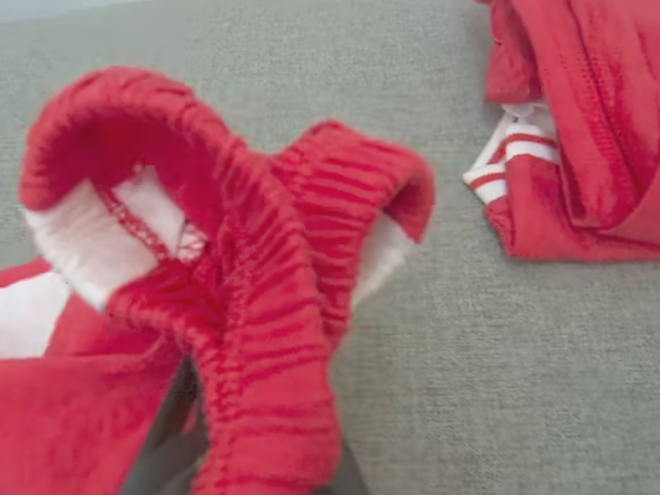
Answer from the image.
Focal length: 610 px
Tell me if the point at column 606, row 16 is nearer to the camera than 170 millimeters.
No

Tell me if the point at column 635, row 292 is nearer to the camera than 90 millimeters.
No

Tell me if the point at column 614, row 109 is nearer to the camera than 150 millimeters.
No

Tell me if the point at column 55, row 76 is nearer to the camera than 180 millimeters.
No

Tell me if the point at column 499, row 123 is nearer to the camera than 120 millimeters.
No

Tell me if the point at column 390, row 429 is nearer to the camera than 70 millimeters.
No

